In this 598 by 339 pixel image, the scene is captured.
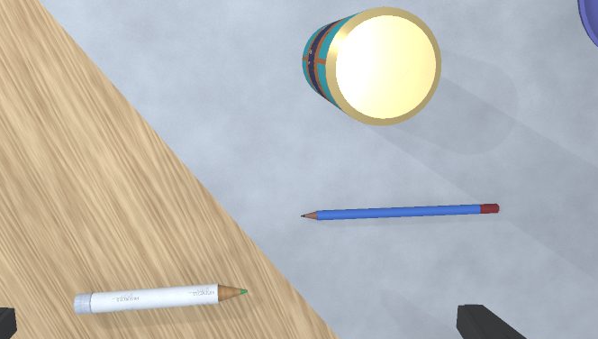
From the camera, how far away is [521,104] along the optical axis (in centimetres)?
38.0

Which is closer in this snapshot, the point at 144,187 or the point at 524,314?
the point at 144,187

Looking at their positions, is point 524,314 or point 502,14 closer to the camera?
point 502,14

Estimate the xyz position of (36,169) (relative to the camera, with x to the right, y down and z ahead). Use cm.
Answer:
(-18.3, 0.0, 36.5)

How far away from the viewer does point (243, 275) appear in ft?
1.293

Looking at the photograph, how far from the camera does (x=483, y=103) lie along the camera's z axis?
1.239 feet

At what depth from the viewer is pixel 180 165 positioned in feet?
1.220

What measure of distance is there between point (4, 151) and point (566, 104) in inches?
15.73

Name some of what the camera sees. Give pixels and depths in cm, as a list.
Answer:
- pen (403, 212): 38.4 cm
- can (375, 65): 23.2 cm
- marker (153, 297): 37.8 cm

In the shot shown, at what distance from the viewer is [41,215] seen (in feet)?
1.221

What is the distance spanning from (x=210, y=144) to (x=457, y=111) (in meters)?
0.178

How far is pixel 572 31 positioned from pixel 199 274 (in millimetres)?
320

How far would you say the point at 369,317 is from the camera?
0.408 m

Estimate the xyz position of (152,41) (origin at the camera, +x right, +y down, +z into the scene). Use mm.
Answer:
(-98, -86, 350)

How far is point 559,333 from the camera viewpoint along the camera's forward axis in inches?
16.71

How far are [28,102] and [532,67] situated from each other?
0.352m

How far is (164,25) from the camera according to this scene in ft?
1.144
